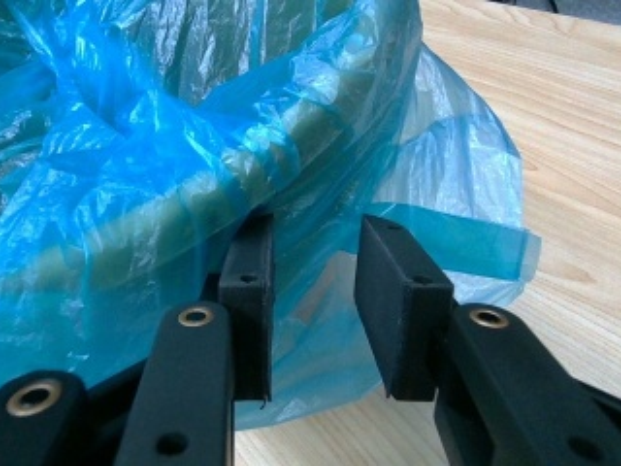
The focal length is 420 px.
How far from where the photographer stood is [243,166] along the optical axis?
88 mm

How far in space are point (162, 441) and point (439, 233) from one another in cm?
9.9

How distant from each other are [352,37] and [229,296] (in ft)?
0.21

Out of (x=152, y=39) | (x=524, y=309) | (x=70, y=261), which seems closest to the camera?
(x=70, y=261)

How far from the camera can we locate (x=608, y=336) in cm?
24.0

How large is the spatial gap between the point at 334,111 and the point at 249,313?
4.8 centimetres

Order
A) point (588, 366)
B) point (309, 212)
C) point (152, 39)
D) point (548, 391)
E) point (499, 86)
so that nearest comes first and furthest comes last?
1. point (548, 391)
2. point (309, 212)
3. point (152, 39)
4. point (588, 366)
5. point (499, 86)

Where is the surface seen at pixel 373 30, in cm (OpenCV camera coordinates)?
(1.4, -4.6, 9.7)

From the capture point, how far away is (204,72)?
17.1 centimetres

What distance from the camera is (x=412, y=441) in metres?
0.22

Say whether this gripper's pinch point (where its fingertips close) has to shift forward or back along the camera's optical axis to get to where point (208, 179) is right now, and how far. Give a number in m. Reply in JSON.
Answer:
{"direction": "back", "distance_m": 0.027}

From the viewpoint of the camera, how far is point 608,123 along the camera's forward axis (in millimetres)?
329

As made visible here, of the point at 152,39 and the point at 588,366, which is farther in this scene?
the point at 588,366

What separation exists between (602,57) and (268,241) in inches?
16.12

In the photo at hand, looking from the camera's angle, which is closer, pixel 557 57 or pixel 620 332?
pixel 620 332

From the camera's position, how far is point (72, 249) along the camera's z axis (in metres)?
0.08

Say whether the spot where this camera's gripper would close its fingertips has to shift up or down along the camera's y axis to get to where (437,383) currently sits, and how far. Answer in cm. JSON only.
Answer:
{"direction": "down", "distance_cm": 2.0}

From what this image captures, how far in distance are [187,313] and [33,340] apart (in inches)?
1.68

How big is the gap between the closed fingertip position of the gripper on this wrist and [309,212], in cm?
1.2

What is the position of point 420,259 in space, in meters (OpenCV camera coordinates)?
(0.021, 0.005, 0.083)

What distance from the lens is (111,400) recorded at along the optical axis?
0.198 feet

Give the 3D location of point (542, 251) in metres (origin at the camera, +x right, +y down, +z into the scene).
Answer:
(0.145, 0.012, 0.277)

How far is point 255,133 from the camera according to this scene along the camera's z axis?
0.293 ft

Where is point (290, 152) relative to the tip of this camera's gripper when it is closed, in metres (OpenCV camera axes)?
(-0.004, -0.024, -0.023)

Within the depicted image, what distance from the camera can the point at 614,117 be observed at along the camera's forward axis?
331mm

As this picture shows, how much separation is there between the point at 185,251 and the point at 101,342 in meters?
0.03

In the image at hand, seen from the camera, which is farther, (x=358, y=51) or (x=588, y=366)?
(x=588, y=366)
